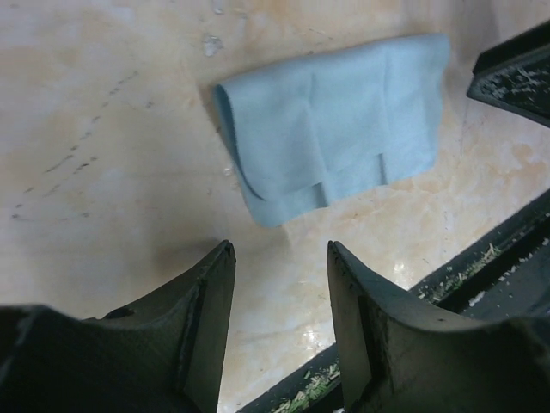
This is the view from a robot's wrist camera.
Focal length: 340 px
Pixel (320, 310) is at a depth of 0.182 meters.
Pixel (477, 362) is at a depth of 0.041 meters.
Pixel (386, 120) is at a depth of 0.182 meters.
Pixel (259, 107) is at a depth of 0.142 meters.
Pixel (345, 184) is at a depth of 0.178 meters.
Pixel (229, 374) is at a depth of 0.162 meters.
